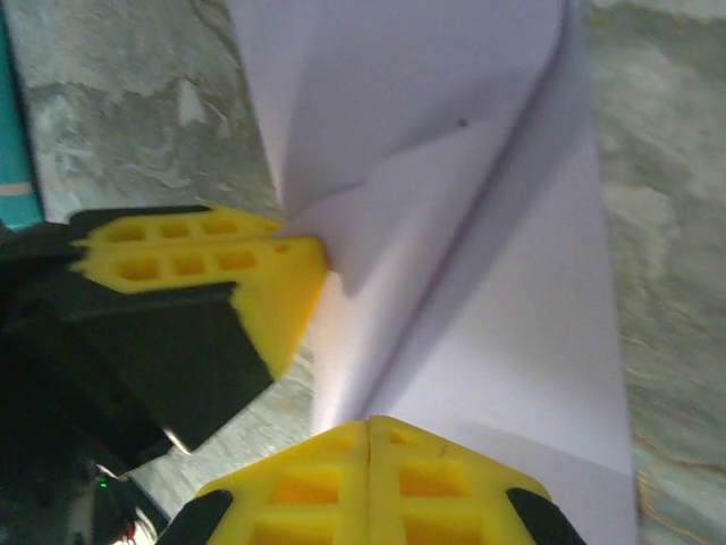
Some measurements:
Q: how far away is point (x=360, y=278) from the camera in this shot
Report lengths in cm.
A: 13 centimeters
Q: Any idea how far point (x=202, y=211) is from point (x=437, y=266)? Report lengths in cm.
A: 8 centimeters
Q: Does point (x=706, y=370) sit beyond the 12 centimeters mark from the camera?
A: no
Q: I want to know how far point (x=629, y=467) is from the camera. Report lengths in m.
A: 0.09 meters
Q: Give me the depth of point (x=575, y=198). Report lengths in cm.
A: 9 centimeters
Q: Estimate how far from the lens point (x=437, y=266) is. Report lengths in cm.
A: 11 centimeters
